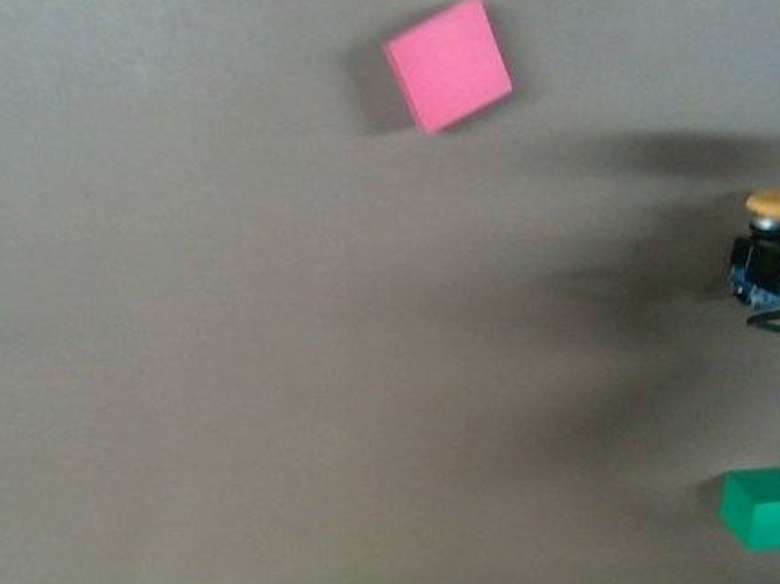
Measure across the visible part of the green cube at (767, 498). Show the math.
Physical size ~ 6.9 cm
Opposite edges: (767, 468), (767, 548)
Size in the image = 548 - 468 = 80 px
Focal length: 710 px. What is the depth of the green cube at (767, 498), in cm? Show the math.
Depth = focal length * physical size / size in the image = 710 * 6.9 / 80 = 61.2 cm
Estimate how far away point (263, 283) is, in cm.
55.3
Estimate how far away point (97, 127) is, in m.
0.503
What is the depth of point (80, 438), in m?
0.614
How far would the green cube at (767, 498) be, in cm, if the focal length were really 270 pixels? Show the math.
Depth = focal length * physical size / size in the image = 270 * 6.9 / 80 = 23.3 cm
